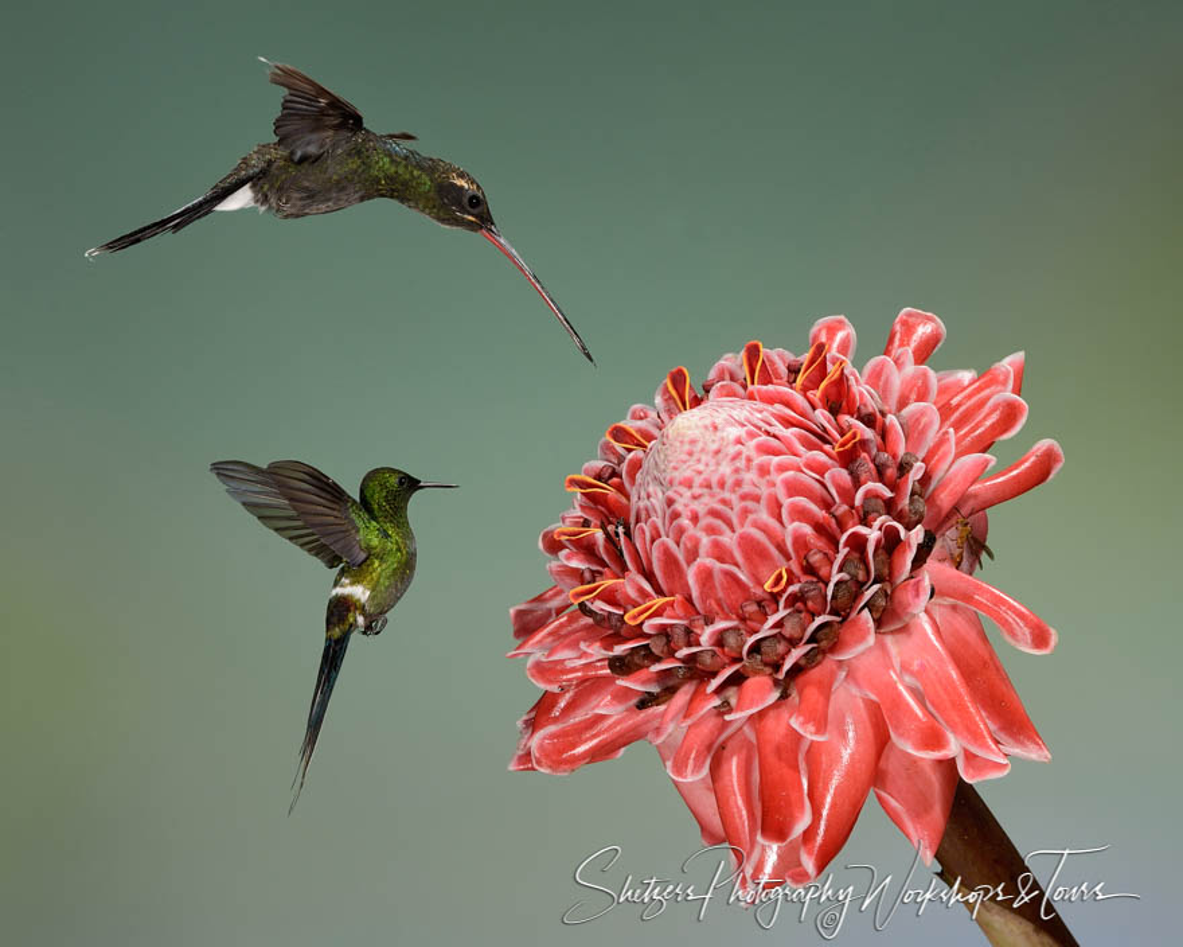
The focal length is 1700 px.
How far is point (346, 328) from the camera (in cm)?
57.8
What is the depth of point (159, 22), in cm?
59.6
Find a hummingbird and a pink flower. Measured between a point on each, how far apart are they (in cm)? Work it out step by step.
Hummingbird: at (340, 178), depth ≈ 48.8 cm
Pink flower: at (793, 596), depth ≈ 37.0 cm
Offset across the image ≈ 16.1 cm
Depth offset = 48.8 − 37.0 = 11.8 cm
Distance = √(offset across the image² + depth offset²) = √(16.1² + 11.8²) = 20.0 cm
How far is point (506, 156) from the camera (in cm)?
60.6
